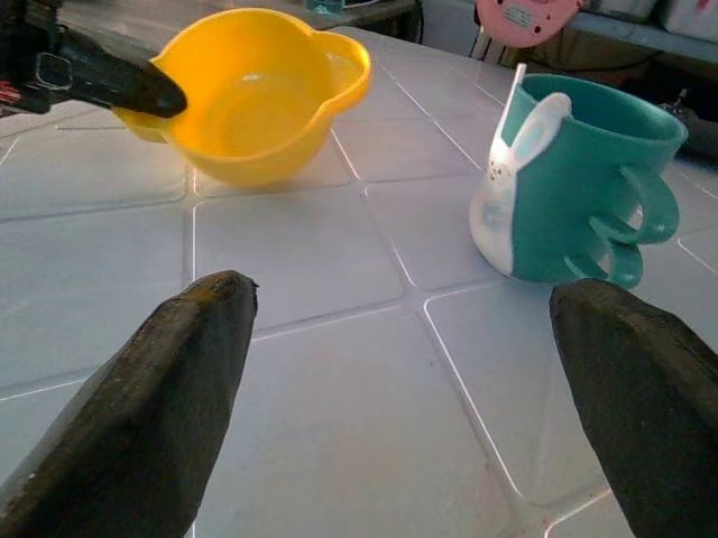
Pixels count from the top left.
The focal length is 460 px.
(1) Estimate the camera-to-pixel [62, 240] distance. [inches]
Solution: 8.8
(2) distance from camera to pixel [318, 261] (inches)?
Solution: 9.5
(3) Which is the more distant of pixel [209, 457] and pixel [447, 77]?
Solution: pixel [447, 77]
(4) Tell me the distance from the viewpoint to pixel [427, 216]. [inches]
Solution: 11.5
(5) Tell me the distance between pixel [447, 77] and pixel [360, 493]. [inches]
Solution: 20.4
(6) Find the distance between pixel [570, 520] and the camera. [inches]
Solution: 6.1
